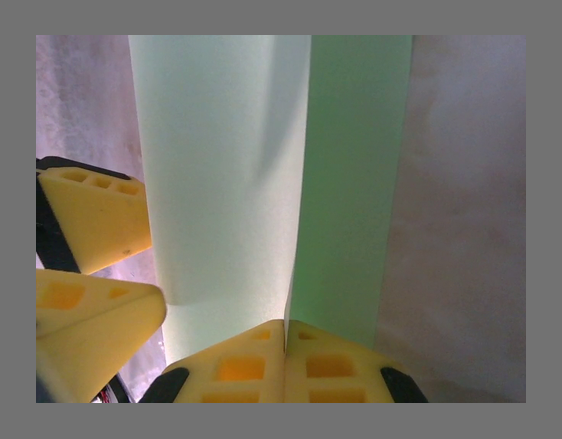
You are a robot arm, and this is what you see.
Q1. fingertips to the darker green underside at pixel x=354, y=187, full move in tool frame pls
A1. right: 1.8 centimeters, up: 4.7 centimeters and forward: 0.4 centimeters

